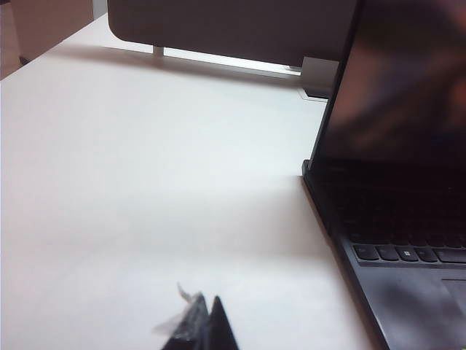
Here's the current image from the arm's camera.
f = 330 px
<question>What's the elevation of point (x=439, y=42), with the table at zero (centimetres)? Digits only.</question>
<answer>17.6</answer>
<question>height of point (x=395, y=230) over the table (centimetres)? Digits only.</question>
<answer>2.0</answer>
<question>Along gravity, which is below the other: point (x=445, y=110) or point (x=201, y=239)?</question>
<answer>point (x=201, y=239)</answer>
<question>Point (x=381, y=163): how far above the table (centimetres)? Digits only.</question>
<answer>3.9</answer>
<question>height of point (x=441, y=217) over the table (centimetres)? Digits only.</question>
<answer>2.1</answer>
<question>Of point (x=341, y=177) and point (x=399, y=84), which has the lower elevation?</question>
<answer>point (x=341, y=177)</answer>
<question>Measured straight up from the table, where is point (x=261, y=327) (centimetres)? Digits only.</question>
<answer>0.0</answer>
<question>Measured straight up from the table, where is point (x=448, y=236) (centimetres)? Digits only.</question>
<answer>2.0</answer>
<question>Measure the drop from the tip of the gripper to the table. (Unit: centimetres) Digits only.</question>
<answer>13.3</answer>
